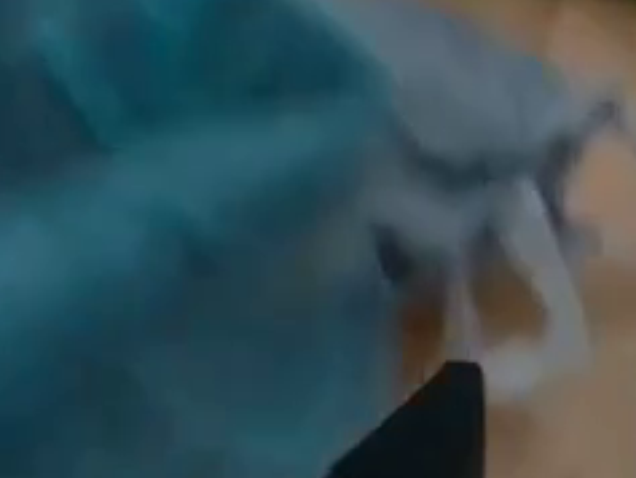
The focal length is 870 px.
**Question:** Is the spot at 607,457 more than 0.68 m from where the picture was taken? Write 1 for yes and 0 for no.
**Answer:** 0

**Question:** What distance is the spot at 602,285 from the camera at? Give it in metres.
**Answer:** Approx. 0.453 m.

**Question:** Distance of the spot at 532,22 relative to the spot at 479,280? Give it in metres.
**Answer:** Approx. 0.259 m.

